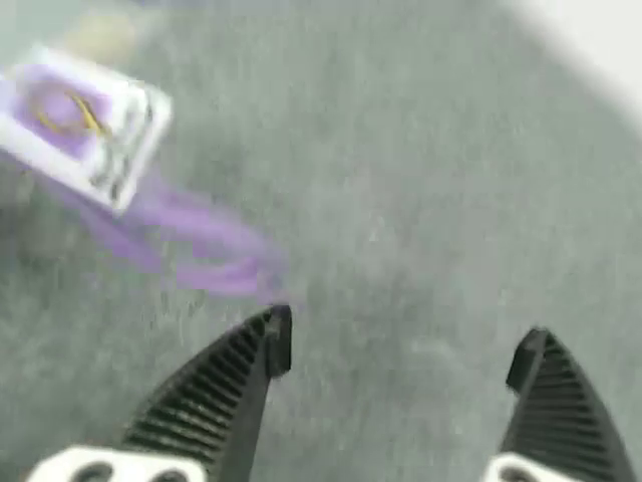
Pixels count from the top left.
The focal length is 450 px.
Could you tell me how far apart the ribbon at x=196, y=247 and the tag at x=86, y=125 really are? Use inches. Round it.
4 in.
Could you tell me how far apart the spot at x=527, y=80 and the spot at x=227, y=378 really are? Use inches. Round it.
17 in.
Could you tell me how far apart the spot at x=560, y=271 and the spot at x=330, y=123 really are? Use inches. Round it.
9 in.
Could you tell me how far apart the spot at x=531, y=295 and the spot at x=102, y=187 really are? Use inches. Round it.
13 in.
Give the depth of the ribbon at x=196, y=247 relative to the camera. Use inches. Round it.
11 in.
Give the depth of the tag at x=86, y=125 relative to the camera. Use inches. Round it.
11 in.
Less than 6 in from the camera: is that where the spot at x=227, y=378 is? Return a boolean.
True
